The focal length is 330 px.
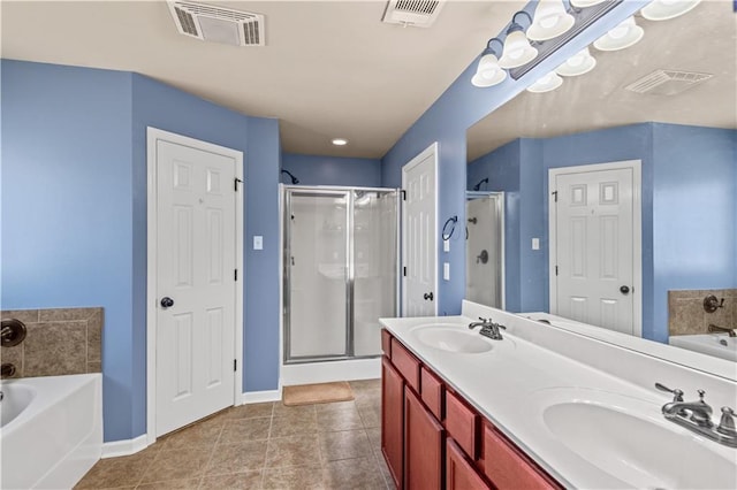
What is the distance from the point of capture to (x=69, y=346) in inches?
80.1

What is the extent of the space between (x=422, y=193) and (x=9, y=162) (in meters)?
2.73

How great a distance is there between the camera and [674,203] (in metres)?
0.98

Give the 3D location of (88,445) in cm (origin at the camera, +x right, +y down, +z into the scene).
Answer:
(-168, 121, 196)

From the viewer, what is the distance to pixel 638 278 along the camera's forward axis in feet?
3.51

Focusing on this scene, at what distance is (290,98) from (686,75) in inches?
89.5

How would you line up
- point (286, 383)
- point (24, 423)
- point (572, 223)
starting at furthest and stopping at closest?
point (286, 383), point (24, 423), point (572, 223)

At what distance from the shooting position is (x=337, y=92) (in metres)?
2.40

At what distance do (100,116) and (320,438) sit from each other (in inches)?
101

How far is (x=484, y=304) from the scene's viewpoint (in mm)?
1917

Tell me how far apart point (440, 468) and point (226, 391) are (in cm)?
211

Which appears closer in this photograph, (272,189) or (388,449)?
(388,449)

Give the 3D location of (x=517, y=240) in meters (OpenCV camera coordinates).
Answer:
(0.74, -0.02, 1.63)

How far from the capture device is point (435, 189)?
2430 millimetres

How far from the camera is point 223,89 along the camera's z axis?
7.75 feet

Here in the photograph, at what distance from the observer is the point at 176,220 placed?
2.34 m

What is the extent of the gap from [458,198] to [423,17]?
999mm

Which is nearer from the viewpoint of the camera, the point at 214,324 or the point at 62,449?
the point at 62,449

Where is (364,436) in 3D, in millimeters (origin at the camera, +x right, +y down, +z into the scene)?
(-28, 1347, 2297)

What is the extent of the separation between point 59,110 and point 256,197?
4.33 feet

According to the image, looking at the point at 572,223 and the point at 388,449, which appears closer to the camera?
the point at 572,223

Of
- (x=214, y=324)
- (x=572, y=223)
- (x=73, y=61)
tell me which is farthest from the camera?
(x=214, y=324)

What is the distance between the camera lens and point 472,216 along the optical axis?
195 centimetres
